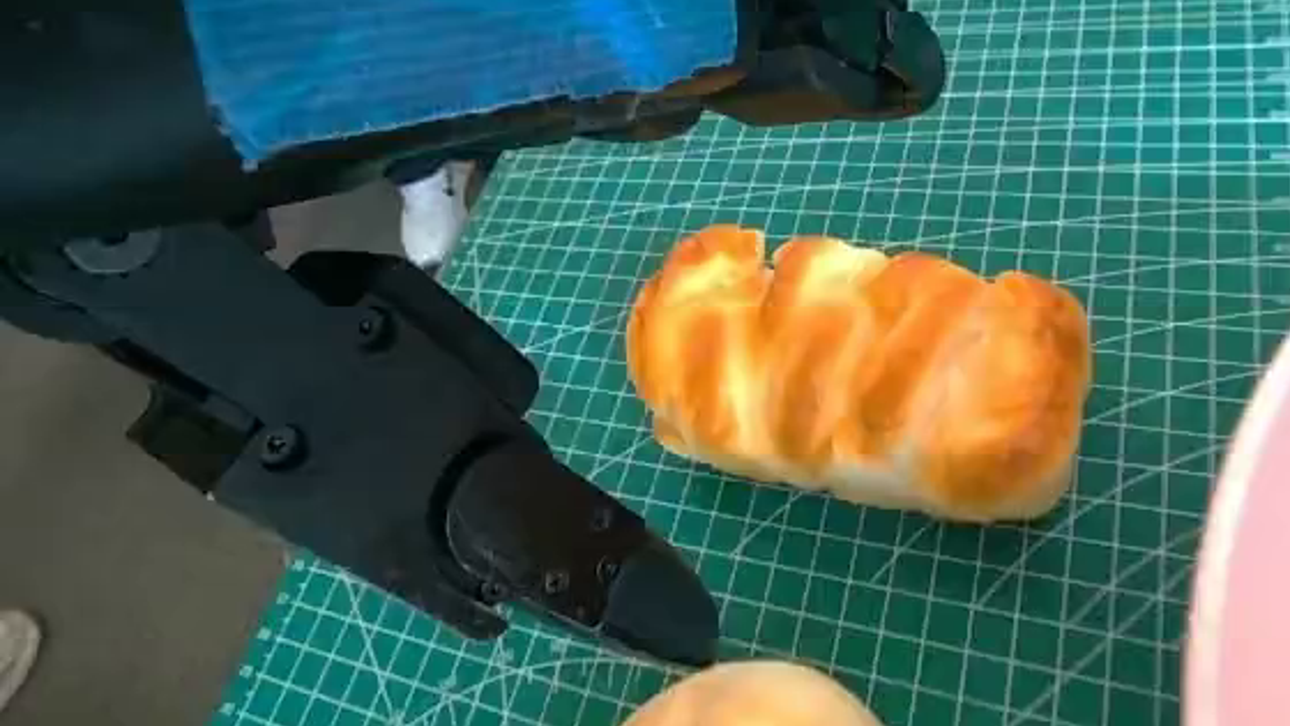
the loaf len:
106 millimeters
required jaw opening for the loaf:
59 millimeters
